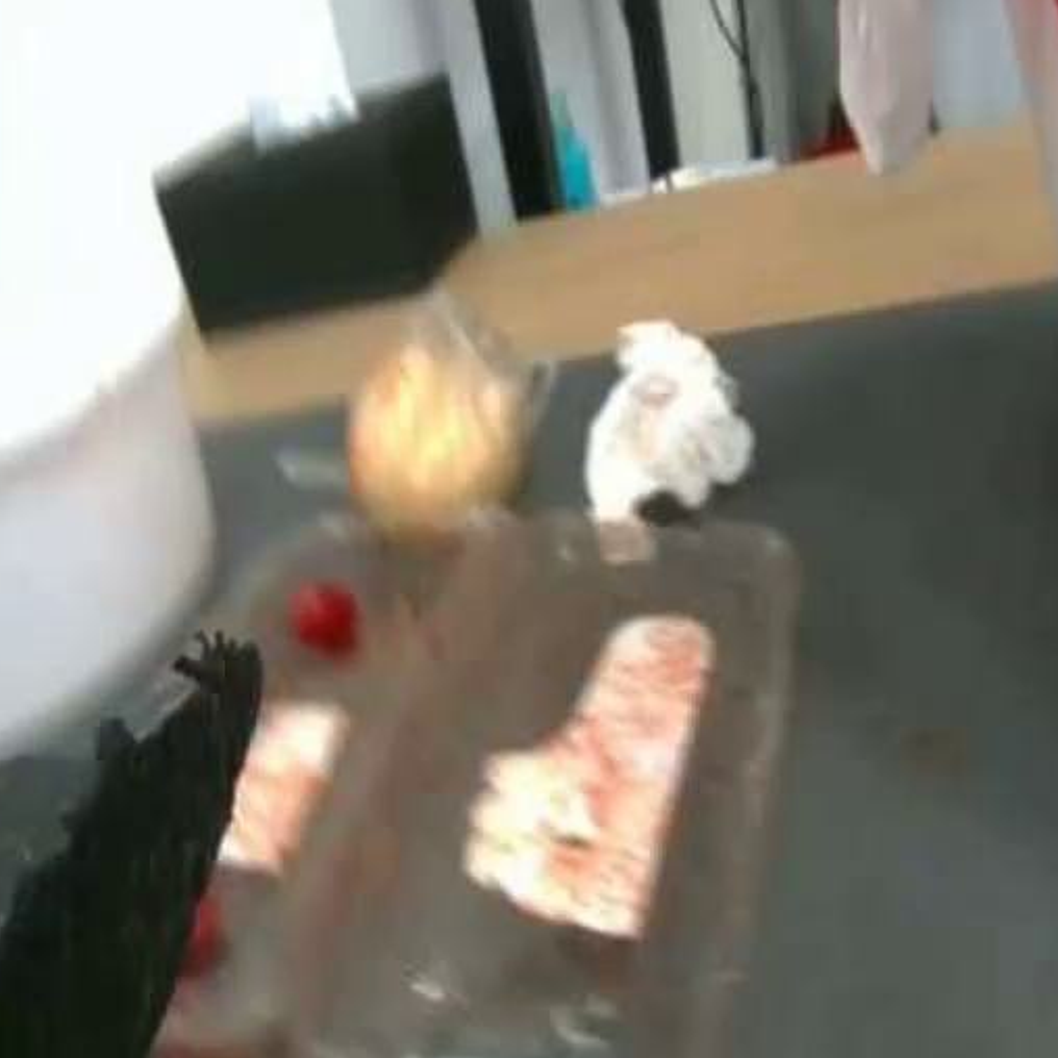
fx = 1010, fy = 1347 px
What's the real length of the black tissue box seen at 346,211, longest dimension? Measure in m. Roughly 0.235 metres.
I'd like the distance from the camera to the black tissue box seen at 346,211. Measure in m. It's about 0.759 metres away.
